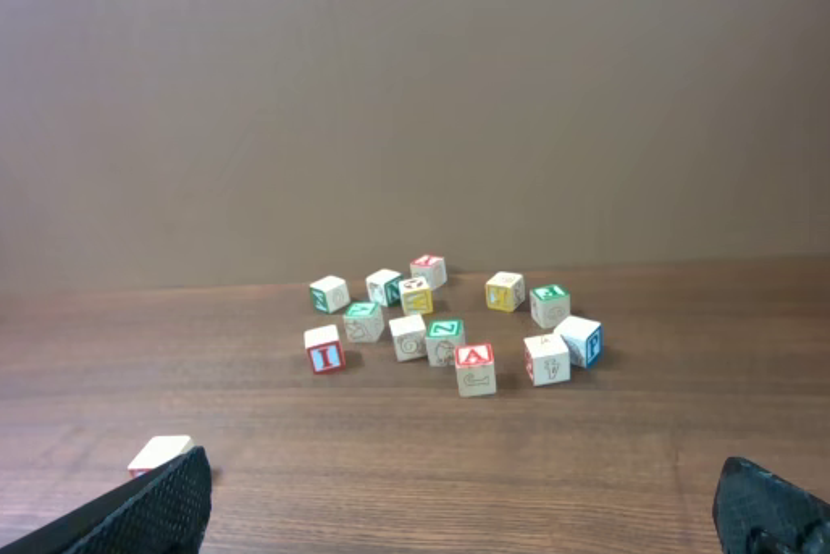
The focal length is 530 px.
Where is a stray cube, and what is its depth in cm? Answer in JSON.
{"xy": [473, 356], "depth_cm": 42.2}
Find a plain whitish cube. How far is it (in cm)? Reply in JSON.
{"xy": [409, 325], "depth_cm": 48.0}
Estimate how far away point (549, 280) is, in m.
0.60
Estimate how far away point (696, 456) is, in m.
0.34
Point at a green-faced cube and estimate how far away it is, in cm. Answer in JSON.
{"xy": [444, 336], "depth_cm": 45.6}
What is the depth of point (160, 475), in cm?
8.1
